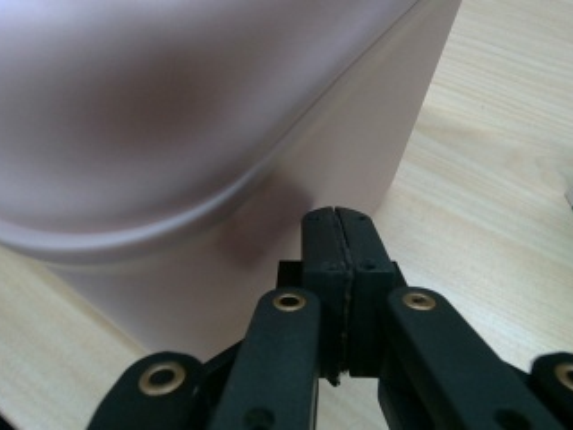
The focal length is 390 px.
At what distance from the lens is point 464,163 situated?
0.748 ft

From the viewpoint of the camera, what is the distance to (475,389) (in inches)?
1.98

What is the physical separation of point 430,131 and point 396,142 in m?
0.087

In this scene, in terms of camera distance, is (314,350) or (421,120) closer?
(314,350)

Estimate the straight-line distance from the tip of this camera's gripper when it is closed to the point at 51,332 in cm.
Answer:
13.2

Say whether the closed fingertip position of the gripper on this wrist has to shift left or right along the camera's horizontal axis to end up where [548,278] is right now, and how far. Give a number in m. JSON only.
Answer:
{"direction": "right", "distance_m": 0.116}

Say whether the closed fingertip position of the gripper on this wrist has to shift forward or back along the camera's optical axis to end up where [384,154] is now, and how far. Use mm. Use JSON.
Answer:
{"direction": "forward", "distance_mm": 51}

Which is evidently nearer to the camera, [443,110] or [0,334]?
[0,334]

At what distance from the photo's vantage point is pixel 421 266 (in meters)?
0.188

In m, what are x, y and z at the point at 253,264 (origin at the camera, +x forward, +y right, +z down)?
(0.101, -0.008, 0.013)

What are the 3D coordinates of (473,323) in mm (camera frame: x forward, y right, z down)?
(172, 84, 49)

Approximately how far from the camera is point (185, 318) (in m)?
0.107

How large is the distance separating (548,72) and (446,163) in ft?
0.452

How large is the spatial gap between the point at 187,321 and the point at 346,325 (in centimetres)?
5.0

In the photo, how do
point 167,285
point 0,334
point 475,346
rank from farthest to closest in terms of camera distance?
point 0,334 > point 167,285 > point 475,346

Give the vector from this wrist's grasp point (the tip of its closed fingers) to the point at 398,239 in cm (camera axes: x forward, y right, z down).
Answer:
(8.4, 4.5, 0.6)

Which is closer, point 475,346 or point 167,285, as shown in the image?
point 475,346

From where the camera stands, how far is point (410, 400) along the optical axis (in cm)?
6.8

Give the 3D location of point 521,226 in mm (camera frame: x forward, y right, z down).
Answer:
(202, 125, 6)

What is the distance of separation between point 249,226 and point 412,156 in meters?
0.170

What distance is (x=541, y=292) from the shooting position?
0.592 ft

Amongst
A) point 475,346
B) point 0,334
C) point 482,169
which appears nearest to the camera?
point 475,346

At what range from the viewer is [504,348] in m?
0.165

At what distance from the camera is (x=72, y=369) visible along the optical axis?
0.158 metres

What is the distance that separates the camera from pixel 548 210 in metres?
0.209

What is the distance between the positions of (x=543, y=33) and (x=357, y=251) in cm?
34.3
